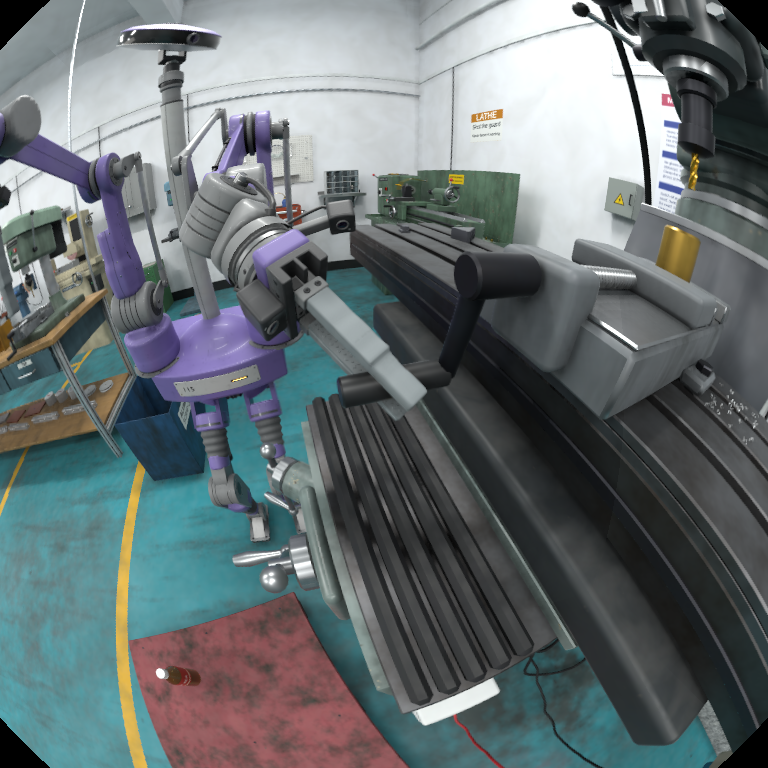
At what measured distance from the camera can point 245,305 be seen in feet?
0.643

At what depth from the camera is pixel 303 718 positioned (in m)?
0.477

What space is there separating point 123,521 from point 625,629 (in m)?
1.812

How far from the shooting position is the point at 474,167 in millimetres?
2402

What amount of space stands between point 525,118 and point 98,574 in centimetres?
395.0

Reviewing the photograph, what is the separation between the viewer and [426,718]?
0.230 m

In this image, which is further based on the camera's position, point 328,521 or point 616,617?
point 328,521

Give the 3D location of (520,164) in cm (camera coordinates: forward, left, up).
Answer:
(186.9, -110.8, 178.2)

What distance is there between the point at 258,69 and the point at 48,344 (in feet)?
12.063

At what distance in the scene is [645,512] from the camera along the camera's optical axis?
139mm

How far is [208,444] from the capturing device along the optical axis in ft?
2.655

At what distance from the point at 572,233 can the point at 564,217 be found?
5.44 inches

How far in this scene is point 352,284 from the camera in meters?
3.457

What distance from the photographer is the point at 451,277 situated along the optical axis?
36.5 cm

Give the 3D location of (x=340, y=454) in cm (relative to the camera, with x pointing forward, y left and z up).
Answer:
(32.3, 4.7, -7.6)

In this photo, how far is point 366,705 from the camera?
1.954 feet

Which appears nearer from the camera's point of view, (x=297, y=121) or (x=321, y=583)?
(x=321, y=583)

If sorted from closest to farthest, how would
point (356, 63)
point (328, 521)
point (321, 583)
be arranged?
point (321, 583) → point (328, 521) → point (356, 63)

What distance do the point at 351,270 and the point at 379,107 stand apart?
2308 millimetres

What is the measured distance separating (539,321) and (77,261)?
4322 millimetres

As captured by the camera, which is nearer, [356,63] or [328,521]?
[328,521]

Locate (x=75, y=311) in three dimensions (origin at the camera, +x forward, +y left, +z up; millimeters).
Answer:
(1060, 1732, 407)

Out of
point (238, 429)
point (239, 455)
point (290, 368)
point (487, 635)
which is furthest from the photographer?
point (290, 368)
